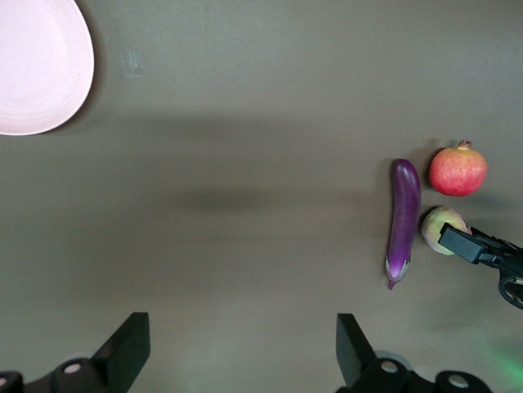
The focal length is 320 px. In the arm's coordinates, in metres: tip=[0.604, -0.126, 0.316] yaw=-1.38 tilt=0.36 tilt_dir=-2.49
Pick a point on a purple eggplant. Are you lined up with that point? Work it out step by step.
Purple eggplant: pixel (407, 190)
Going straight down, the gripper lands at: (218, 156)
Gap right in the picture ≈ 0.287 m
Gap up in the picture ≈ -0.066 m
Picture right, in the arm's axes = (cos(yaw), sin(yaw)) = (cos(-1.38), sin(-1.38)) = (0.190, -0.982)
Picture up, in the arm's axes = (-sin(yaw), cos(yaw)) = (0.982, 0.190)
Move = gap right × picture right + gap up × picture up = 0.287 × (0.190, -0.982) + (-0.066) × (0.982, 0.190) = (-0.010, -0.294) m
Goal = tip + move = (0.604, -0.126) + (-0.010, -0.294) = (0.594, -0.420) m
Length of the move = √((-0.010)² + (-0.294)²) = 0.294 m
Lined up (within 0.02 m)? 0.294 ≥ 0.02, so no
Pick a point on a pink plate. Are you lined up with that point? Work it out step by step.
Pink plate: pixel (46, 44)
Going straight down, the gripper lands at: (218, 156)
Gap right in the picture ≈ -0.187 m
Gap up in the picture ≈ 0.147 m
Picture right, in the arm's axes = (cos(yaw), sin(yaw)) = (cos(-1.38), sin(-1.38)) = (0.190, -0.982)
Picture up, in the arm's axes = (-sin(yaw), cos(yaw)) = (0.982, 0.190)
Move = gap right × picture right + gap up × picture up = -0.187 × (0.190, -0.982) + 0.147 × (0.982, 0.190) = (0.109, 0.212) m
Goal = tip + move = (0.604, -0.126) + (0.109, 0.212) = (0.713, 0.086) m
Length of the move = √(0.109² + 0.212²) = 0.238 m
Lined up (within 0.02 m)? 0.238 ≥ 0.02, so no
